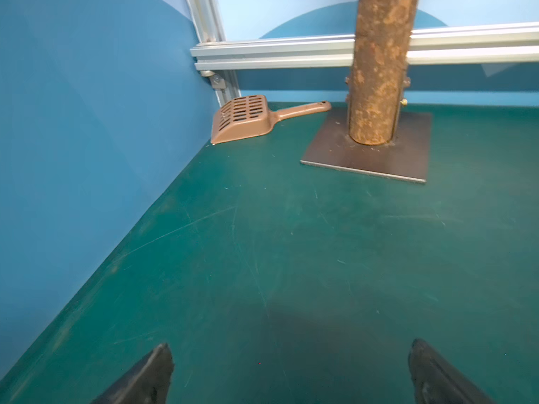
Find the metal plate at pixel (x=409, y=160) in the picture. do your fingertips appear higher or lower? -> Lower
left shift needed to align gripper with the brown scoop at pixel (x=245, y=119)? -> Yes
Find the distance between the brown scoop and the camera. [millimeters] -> 353 mm
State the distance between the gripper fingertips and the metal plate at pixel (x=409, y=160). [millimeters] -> 237 mm
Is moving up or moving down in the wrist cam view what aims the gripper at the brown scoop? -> Up
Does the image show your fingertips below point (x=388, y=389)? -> No
